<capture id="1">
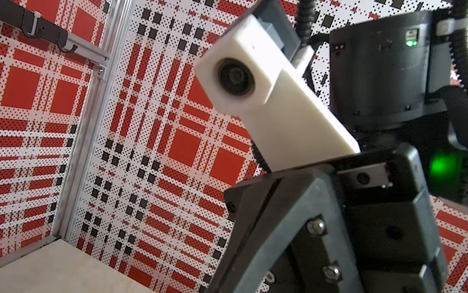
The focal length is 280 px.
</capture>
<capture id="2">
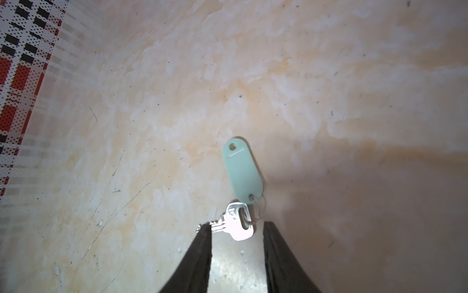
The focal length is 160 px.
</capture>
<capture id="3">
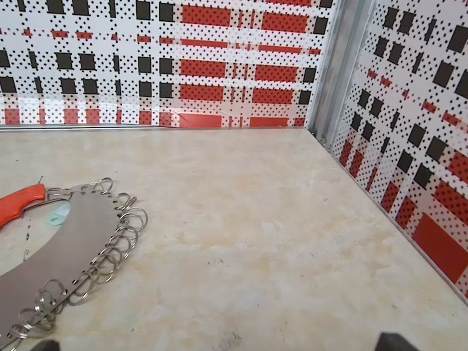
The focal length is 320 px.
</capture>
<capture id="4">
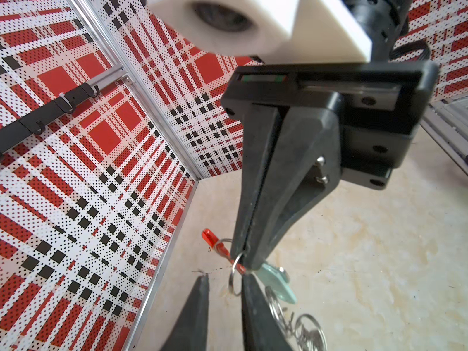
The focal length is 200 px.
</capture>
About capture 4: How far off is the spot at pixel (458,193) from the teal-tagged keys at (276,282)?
Around 47.8 cm, point to point.

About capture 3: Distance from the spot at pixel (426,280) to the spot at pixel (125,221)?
About 27.1 cm, straight-line.

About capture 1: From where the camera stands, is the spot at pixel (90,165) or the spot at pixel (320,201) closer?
Pretty sure it's the spot at pixel (320,201).

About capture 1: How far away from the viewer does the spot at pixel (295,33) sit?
Close to 15.9 cm.

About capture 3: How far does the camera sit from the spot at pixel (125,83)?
That's 47.7 cm.

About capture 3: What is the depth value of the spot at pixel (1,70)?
The depth is 42.9 cm.

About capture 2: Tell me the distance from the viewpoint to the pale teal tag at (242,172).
12.9 cm or so.

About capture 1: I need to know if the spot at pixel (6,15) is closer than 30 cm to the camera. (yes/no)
no

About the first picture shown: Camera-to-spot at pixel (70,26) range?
Depth: 57.3 cm.

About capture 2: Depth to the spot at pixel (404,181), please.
Approximately 8.6 cm.

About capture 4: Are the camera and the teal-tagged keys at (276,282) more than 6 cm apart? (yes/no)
yes

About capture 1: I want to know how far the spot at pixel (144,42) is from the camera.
I'd estimate 70.5 cm.

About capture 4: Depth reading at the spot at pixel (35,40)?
Approximately 41.5 cm.

